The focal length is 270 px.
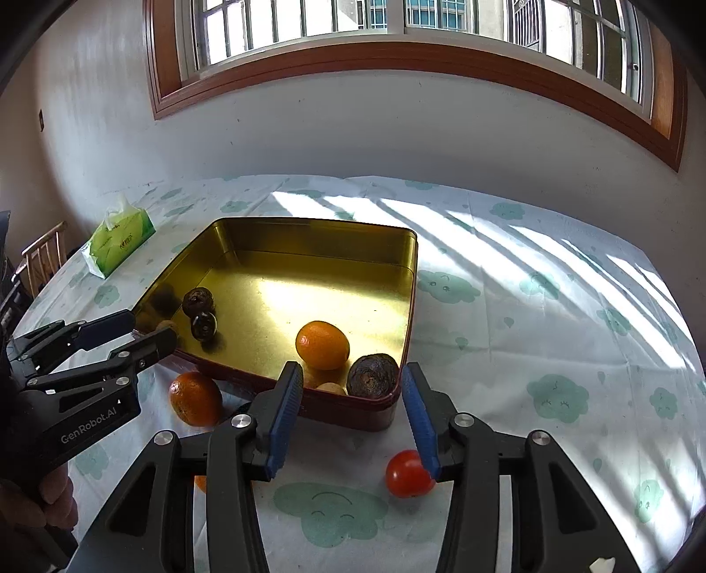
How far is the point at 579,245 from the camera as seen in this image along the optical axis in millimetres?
319

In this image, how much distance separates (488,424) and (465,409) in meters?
0.021

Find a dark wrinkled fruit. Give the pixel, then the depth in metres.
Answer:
(373, 375), 0.166 metres

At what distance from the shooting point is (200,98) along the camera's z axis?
0.513 metres

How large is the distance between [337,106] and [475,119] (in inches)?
11.69

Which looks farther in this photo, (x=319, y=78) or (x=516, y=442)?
(x=319, y=78)

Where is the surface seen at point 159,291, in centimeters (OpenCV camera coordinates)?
(-18.9, -0.8, 22.0)

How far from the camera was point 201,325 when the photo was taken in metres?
0.215

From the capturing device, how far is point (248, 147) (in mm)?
611

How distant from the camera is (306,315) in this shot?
243mm

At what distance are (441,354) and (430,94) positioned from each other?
20.04 inches

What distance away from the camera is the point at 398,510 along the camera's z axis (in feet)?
0.418

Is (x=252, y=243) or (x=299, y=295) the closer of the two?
(x=299, y=295)

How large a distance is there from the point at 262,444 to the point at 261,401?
0.021m

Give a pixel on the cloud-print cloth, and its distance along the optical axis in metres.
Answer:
[551,308], 0.233 metres

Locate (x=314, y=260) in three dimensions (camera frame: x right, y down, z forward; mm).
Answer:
(-41, -43, 299)

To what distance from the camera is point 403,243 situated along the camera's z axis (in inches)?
10.22

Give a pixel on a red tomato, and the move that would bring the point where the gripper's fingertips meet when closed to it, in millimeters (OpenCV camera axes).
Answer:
(407, 474), offset (30, 61, -3)

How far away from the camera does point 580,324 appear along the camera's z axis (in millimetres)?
215

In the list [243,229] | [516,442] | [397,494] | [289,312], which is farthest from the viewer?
[243,229]
